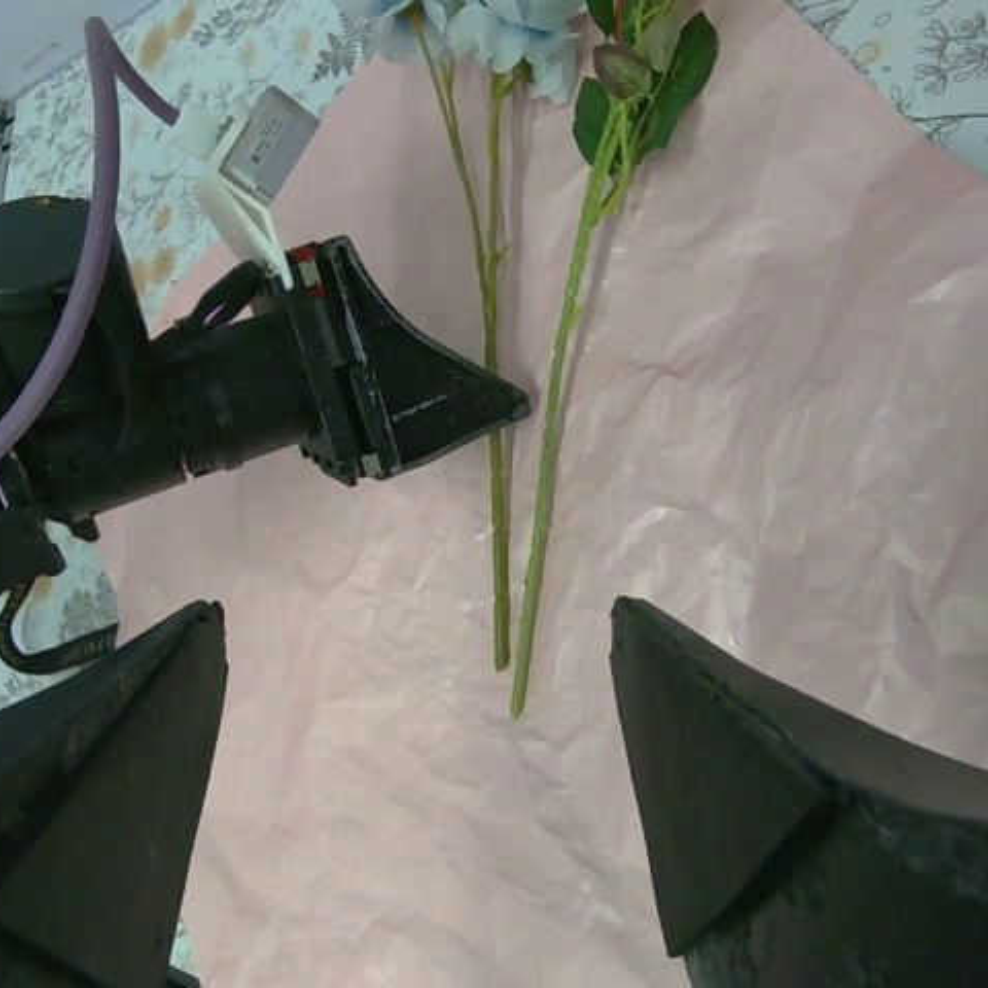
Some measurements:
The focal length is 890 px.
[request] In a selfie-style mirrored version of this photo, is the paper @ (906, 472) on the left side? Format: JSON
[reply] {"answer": "yes"}
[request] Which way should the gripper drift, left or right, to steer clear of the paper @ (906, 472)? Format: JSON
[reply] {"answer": "left"}
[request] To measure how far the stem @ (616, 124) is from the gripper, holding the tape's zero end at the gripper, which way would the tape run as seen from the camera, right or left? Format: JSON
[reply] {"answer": "right"}
